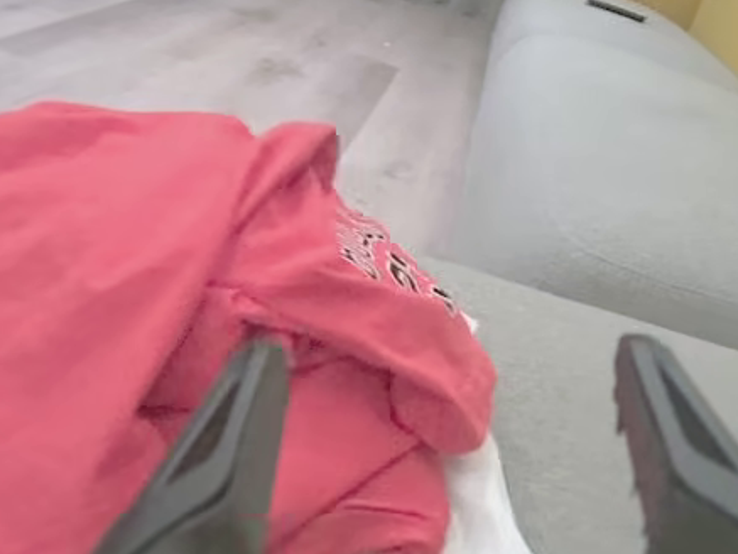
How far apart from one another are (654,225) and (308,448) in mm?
572

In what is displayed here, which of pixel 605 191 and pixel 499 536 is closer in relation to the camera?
pixel 499 536

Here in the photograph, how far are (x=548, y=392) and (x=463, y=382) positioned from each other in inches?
4.16

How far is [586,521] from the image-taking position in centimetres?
30.6

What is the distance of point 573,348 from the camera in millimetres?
432

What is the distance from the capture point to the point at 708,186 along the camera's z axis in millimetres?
849

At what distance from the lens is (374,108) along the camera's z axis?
204.0 cm

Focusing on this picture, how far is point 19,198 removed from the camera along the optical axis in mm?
298

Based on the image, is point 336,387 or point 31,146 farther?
point 31,146

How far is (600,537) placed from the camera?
29.9 cm

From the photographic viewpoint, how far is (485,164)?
1.116 metres

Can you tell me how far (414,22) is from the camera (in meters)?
3.202

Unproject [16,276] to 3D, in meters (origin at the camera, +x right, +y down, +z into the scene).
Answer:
(-0.112, 0.000, 0.274)

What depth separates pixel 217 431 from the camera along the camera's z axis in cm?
9.1

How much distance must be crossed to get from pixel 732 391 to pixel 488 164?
0.683 meters

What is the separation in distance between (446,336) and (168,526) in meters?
0.208

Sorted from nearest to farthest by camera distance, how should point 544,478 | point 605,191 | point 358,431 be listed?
point 358,431 < point 544,478 < point 605,191

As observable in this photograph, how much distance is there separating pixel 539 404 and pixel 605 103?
799 millimetres

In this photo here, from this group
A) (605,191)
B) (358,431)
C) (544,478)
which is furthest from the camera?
(605,191)

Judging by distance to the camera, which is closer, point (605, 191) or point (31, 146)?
point (31, 146)

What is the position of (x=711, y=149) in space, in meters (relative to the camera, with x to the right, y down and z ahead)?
(0.430, -0.160, 1.003)

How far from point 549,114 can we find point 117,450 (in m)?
0.910

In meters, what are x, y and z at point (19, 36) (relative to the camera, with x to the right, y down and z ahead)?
(-0.729, -0.506, 1.803)
